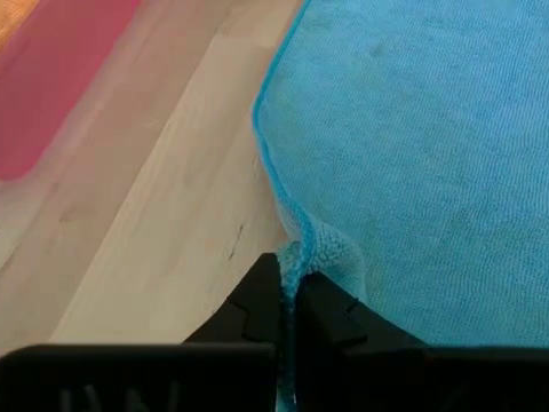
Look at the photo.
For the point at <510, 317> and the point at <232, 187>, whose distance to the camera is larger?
The point at <232, 187>.

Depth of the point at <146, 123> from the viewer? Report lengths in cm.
About 23.7 centimeters.

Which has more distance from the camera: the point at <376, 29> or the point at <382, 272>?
The point at <376, 29>.

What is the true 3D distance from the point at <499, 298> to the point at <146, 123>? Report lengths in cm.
About 22.2 centimeters.

